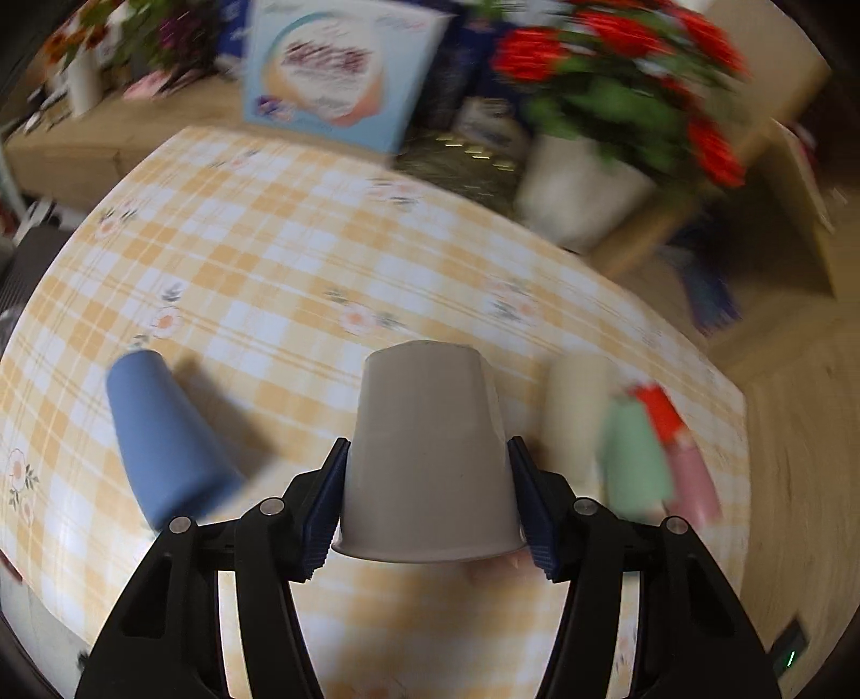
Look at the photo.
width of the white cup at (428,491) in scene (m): 0.050
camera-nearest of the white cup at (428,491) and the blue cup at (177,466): white cup
